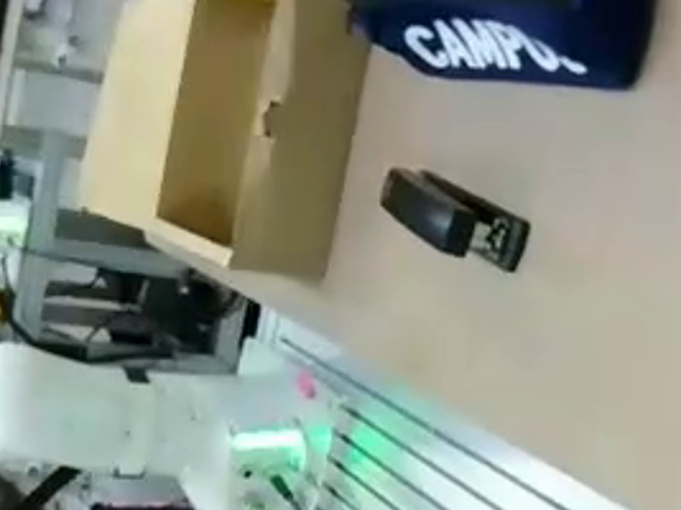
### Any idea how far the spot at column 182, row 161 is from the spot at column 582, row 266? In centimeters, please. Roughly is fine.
46

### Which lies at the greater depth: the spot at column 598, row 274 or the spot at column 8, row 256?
spot at column 8, row 256

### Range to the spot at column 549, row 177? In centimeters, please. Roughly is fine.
55

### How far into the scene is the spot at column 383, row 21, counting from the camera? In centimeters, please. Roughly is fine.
59

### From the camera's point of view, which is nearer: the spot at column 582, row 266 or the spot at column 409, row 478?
spot at column 582, row 266

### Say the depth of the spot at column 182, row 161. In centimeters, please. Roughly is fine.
87

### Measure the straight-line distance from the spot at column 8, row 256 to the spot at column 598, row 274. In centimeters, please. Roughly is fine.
215

